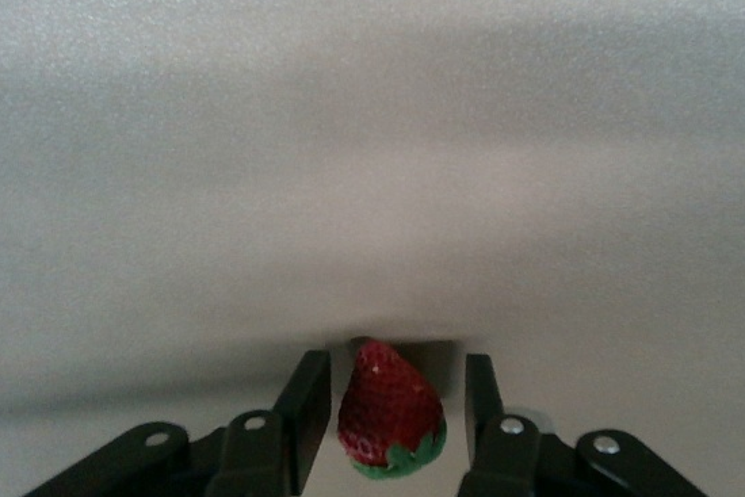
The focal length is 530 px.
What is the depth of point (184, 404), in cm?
16.0
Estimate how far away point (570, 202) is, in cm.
15.0
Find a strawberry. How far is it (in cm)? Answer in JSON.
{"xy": [390, 417], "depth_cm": 13.6}
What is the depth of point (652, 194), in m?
0.151
